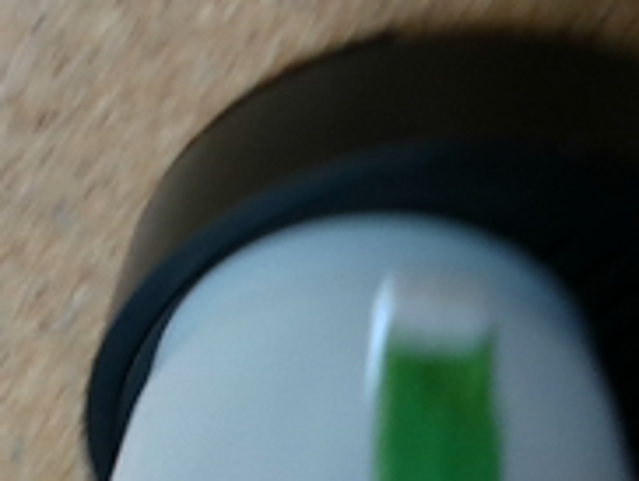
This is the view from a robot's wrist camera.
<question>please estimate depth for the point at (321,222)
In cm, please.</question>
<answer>14 cm</answer>
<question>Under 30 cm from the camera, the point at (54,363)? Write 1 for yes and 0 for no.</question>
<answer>1</answer>
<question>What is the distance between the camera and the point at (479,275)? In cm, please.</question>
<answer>13 cm</answer>
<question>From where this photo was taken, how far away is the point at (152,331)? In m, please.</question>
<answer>0.15 m</answer>
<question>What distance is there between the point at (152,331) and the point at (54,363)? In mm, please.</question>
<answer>57 mm</answer>
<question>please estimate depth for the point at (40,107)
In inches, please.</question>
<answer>7 in</answer>
